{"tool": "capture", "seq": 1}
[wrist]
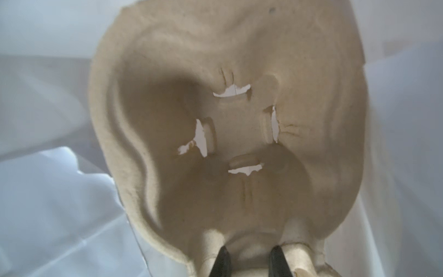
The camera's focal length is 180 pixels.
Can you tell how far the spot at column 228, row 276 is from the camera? 7.0 cm
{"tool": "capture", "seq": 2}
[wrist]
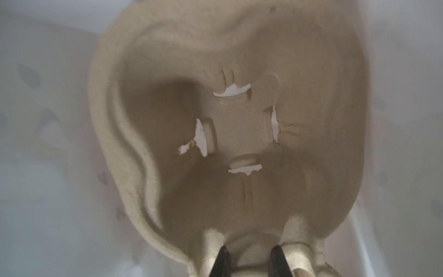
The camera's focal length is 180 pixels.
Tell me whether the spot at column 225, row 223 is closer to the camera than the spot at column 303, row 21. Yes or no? no
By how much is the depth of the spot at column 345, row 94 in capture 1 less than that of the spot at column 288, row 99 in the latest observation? 2.2 cm
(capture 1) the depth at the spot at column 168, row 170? 9.8 cm
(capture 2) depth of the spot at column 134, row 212 9.4 cm
